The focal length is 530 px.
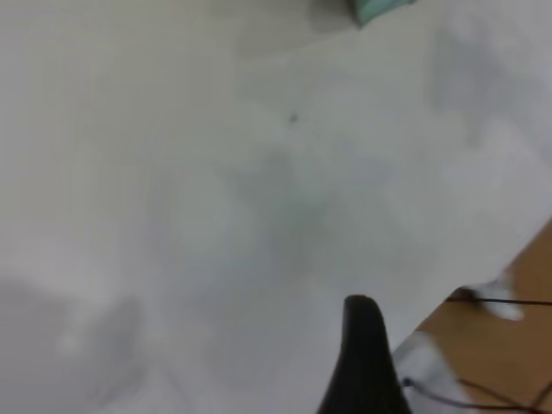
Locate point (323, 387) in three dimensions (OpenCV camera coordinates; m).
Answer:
(0.036, 0.154, 0.469)

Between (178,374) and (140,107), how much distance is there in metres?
0.210

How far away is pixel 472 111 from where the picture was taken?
2.001 feet

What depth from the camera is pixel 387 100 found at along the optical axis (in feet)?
1.795

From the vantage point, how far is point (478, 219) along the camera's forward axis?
0.594 m

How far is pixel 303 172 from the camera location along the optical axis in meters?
0.485

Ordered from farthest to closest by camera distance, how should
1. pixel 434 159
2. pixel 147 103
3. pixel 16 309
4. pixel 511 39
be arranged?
pixel 511 39 > pixel 434 159 > pixel 147 103 > pixel 16 309

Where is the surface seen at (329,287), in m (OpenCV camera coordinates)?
(0.043, 0.068, 0.484)

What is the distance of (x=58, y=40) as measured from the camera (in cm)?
39.1

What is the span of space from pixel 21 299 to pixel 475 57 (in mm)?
539

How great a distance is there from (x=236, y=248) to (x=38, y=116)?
0.179 m

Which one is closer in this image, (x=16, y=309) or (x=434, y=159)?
(x=16, y=309)

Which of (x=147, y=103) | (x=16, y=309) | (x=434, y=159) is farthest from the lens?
(x=434, y=159)

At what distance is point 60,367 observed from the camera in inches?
14.48

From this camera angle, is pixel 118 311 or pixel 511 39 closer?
pixel 118 311

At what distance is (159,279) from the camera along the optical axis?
40.7 centimetres

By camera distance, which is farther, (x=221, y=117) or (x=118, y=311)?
(x=221, y=117)

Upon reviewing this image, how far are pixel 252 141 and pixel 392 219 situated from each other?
168 millimetres

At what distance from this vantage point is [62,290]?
0.372m

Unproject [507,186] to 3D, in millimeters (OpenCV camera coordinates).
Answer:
(265, -31, 625)

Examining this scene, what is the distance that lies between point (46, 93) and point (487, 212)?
1.529ft

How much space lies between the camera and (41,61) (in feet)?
1.258

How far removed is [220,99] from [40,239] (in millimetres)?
182
